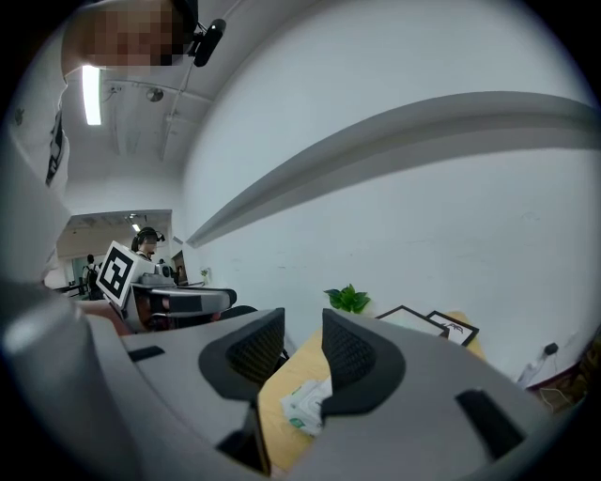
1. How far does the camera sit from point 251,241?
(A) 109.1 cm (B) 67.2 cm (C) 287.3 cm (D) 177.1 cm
A
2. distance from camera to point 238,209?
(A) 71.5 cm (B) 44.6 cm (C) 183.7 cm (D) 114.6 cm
D
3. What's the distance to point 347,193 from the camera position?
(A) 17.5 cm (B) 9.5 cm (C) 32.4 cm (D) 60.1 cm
D
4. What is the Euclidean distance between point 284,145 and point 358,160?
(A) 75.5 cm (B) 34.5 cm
B
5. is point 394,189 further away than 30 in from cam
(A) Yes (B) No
B
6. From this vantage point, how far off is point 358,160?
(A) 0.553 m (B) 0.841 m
A
